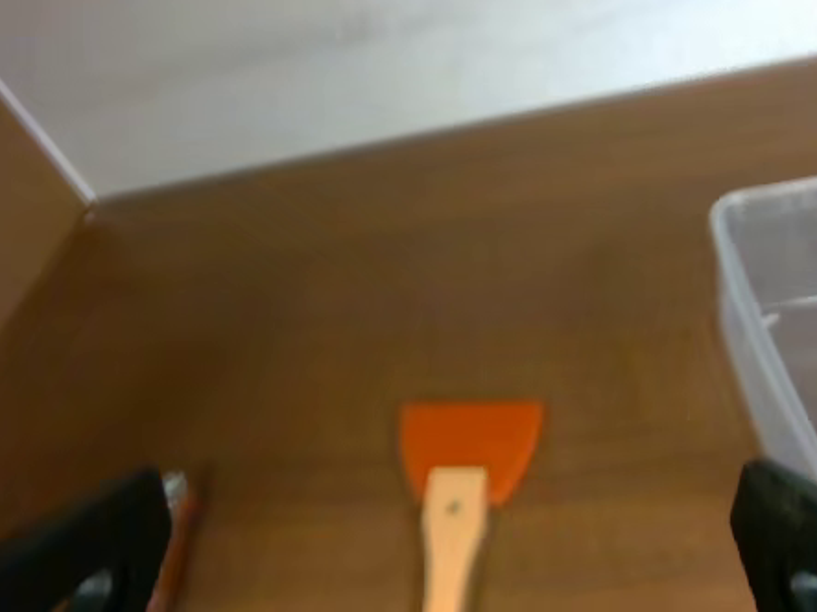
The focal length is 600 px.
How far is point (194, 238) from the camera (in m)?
0.627
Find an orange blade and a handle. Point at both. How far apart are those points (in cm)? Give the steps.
Orange blade: pixel (456, 434), depth ≈ 38.9 cm
Handle: pixel (456, 485), depth ≈ 35.2 cm
Offset across the image ≈ 2.1 cm
Depth offset = 38.9 - 35.2 = 3.7 cm
Total distance = √(offset across the image² + depth offset²) = √(2.1² + 3.7²) = 4.3 cm
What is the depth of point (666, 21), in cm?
56.6
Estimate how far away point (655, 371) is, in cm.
39.1
